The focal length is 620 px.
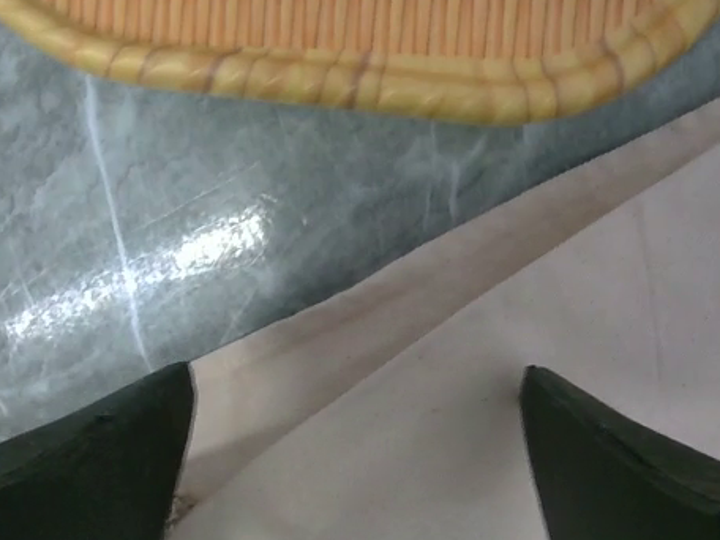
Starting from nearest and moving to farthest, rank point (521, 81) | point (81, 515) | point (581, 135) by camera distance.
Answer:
point (81, 515) → point (521, 81) → point (581, 135)

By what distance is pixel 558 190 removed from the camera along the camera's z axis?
16.1cm

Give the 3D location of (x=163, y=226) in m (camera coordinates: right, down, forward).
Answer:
(-0.056, -0.012, 0.178)

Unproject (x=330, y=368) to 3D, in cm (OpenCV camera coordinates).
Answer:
(-0.8, 2.9, 17.9)

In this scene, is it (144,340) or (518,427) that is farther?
(144,340)

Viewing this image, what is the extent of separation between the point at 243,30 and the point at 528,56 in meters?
0.07

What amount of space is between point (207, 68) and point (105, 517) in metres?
0.10

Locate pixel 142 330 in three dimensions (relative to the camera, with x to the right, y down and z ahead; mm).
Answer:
(-64, 18, 183)

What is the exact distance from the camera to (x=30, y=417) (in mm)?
191

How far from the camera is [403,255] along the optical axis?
0.17 metres

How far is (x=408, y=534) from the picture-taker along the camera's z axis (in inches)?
6.61

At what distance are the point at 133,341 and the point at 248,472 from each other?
5.2 cm

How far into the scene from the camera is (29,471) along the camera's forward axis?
83 millimetres

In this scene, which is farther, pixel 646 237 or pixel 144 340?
pixel 144 340

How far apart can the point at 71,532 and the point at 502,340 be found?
0.352 feet

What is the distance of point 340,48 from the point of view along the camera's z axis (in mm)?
148

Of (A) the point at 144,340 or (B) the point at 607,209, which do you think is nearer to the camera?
(B) the point at 607,209

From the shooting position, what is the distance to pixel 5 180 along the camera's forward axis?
180 mm

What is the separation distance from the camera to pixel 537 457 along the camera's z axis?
134 mm

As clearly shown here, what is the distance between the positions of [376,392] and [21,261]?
0.363ft

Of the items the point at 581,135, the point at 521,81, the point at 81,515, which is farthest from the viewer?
the point at 581,135

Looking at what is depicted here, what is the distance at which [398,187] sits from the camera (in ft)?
0.56

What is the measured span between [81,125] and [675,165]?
16.0 centimetres
